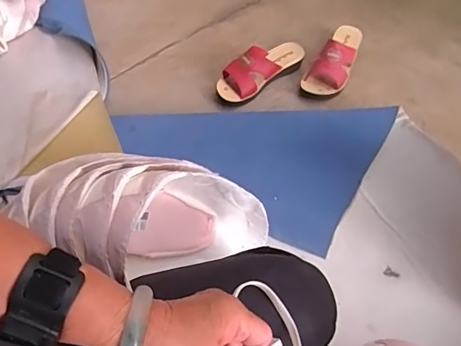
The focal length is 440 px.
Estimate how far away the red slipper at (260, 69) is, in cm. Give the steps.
Opposite edges: (219, 97), (299, 44)
Actual size parallel to the image plane: about 21.4 cm
Size in pixels = sqrt((299 - 219)^2 + (97 - 44)^2) = 96 px
Distance from the camera = focal length * actual size / size in pixels = 440 * 21.4 / 96 = 98.1 cm
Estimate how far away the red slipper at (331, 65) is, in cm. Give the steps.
Opposite edges: (359, 29), (312, 95)
Actual size parallel to the image plane: about 18.3 cm
Size in pixels = sqrt((359 - 312)^2 + (95 - 29)^2) = 81 px
Distance from the camera = focal length * actual size / size in pixels = 440 * 18.3 / 81 = 99.4 cm
